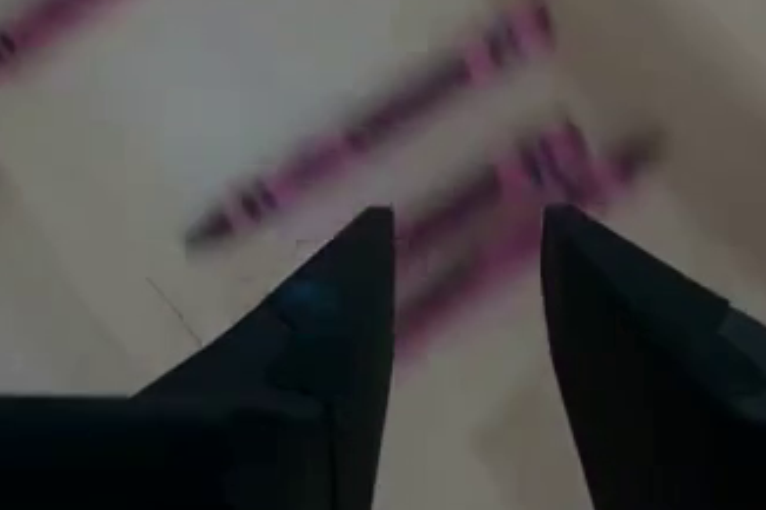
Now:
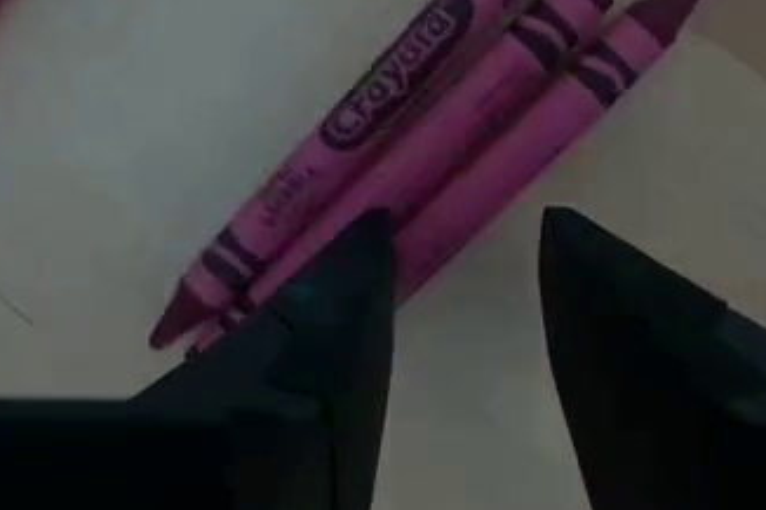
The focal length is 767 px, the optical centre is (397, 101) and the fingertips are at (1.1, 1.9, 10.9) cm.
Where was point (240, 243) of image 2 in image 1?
[269, 194]
